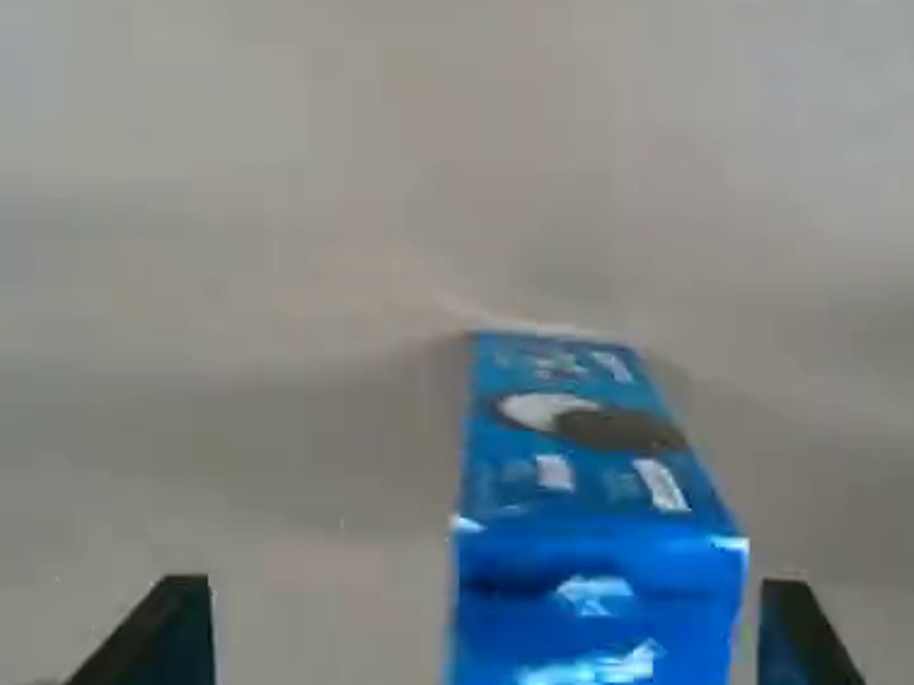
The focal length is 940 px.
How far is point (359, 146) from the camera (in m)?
0.354
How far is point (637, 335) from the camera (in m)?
0.368
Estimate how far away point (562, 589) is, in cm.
18.2
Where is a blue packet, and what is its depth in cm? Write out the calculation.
Position in the image: (598, 548)
Opposite edges: (454, 538), (746, 558)
Span in the image = sqrt((746 - 454)^2 + (558 - 538)^2) = 293 px
Real span: about 5.7 cm
Distance = focal length * real span / span in the image = 940 * 5.7 / 293 = 18.3 cm
